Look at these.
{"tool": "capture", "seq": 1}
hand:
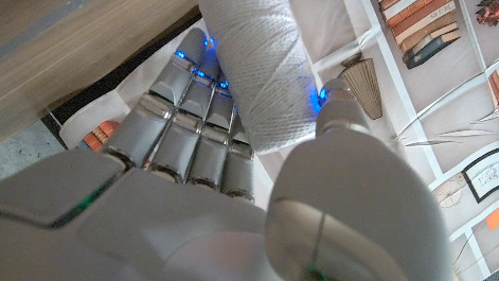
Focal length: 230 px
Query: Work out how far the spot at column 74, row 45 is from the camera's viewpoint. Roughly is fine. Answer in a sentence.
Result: The distance from the camera to the spot at column 74, row 45 is 28 centimetres.
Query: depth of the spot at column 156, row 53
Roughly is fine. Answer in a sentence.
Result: The spot at column 156, row 53 sits 42 centimetres from the camera.
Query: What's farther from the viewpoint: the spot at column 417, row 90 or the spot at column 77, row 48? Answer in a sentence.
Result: Of the spot at column 417, row 90 and the spot at column 77, row 48, the one farther from the camera is the spot at column 417, row 90.
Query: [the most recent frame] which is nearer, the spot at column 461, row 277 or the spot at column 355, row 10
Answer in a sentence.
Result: Of the spot at column 461, row 277 and the spot at column 355, row 10, the lower depth value goes to the spot at column 355, row 10.
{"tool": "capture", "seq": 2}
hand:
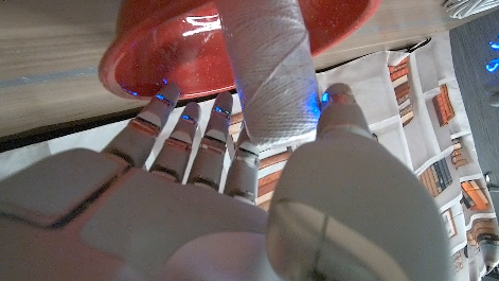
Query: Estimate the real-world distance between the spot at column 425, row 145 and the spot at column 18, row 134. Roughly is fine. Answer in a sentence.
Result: The spot at column 425, row 145 and the spot at column 18, row 134 are 103 centimetres apart.
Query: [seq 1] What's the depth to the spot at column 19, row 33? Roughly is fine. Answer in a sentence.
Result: Seen from the camera, the spot at column 19, row 33 lies at a depth of 21 centimetres.
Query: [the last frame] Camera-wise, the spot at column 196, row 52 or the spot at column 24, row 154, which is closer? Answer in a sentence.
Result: Looking at the spot at column 196, row 52 and the spot at column 24, row 154, what sits nearer the lens is the spot at column 196, row 52.
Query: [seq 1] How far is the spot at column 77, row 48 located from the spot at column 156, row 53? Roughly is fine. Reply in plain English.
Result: Straight-line distance, the spot at column 77, row 48 to the spot at column 156, row 53: 14 centimetres.
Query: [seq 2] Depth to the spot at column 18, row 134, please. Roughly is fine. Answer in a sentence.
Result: The spot at column 18, row 134 appears at a camera distance of 36 centimetres.
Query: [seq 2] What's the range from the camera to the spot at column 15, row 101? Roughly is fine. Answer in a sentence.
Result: The camera is separated from the spot at column 15, row 101 by 24 centimetres.
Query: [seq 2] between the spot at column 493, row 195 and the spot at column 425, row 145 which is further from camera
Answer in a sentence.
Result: Seen from the camera, of the spot at column 493, row 195 and the spot at column 425, row 145 the further one is the spot at column 493, row 195.
